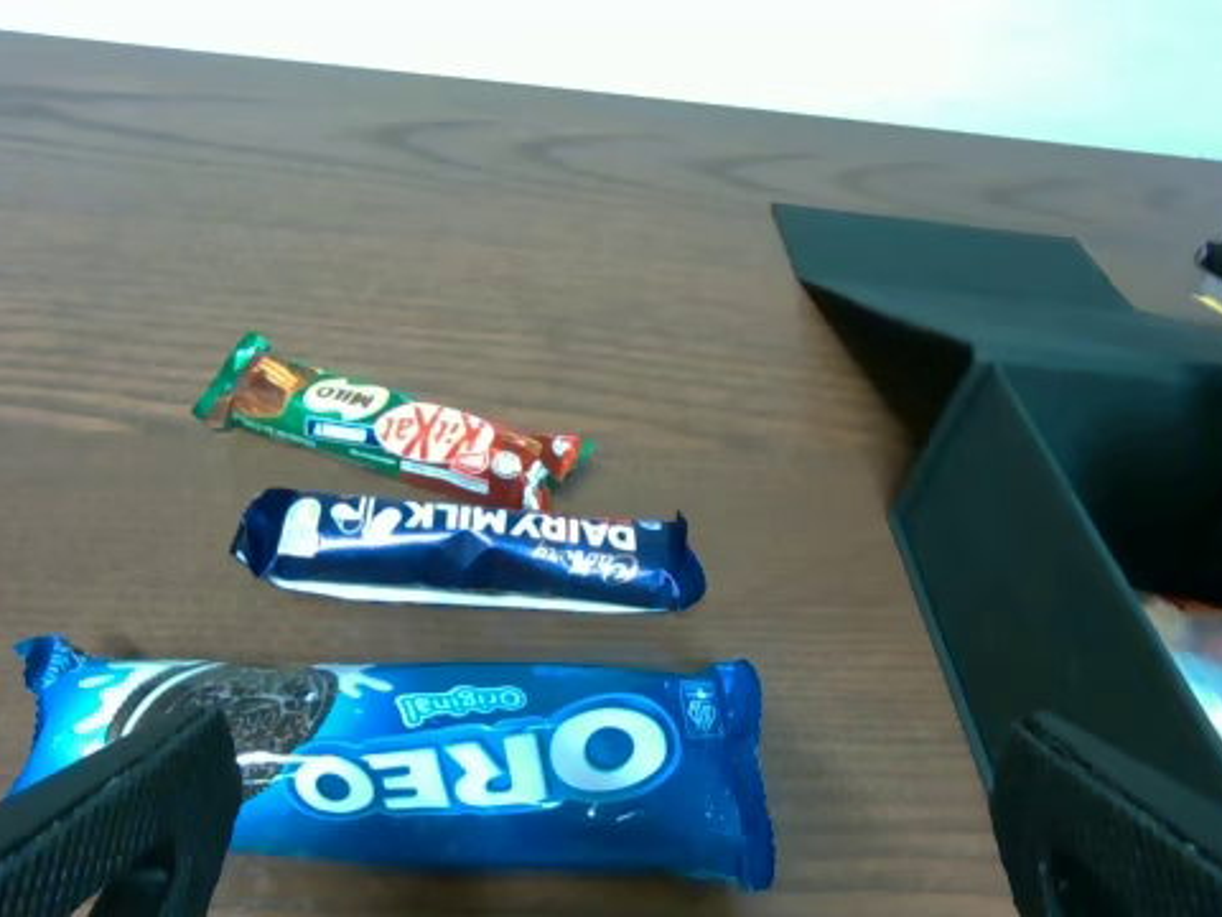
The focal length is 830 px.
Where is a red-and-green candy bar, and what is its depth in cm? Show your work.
Pixel: (418, 441)
Opposite edges: (218, 375), (552, 482)
Span in pixels = sqrt((552 - 218)^2 + (482 - 375)^2) = 351 px
Real span ≈ 12.9 cm
Distance from the camera = focal length * real span / span in pixels = 830 * 12.9 / 351 = 30.5 cm
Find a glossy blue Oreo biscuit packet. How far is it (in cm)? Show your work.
Pixel: (436, 765)
Opposite edges: (391, 865), (397, 667)
Span in pixels = sqrt((397 - 391)^2 + (865 - 667)^2) = 198 px
Real span ≈ 4.5 cm
Distance from the camera = focal length * real span / span in pixels = 830 * 4.5 / 198 = 18.9 cm
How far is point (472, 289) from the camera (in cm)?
38.6
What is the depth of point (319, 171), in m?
0.441
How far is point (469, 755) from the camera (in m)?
0.189
